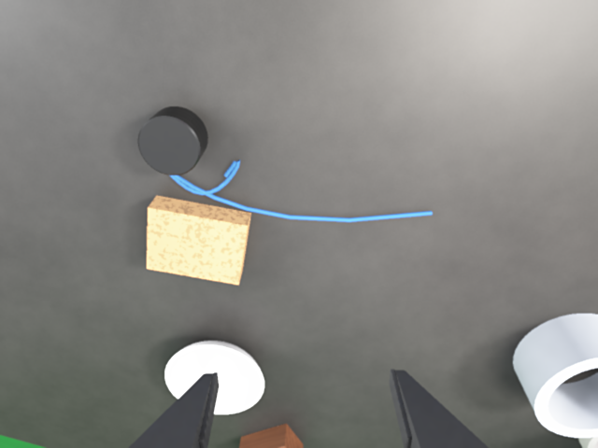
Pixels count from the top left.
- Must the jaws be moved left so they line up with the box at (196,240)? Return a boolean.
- True
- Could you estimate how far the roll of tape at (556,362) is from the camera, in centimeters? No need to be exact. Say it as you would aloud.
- Thirty-five centimetres.
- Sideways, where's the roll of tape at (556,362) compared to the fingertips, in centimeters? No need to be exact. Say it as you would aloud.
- Right: twenty centimetres.
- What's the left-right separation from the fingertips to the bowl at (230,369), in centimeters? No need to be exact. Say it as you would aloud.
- Left: seven centimetres.
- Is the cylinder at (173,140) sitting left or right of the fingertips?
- Left.
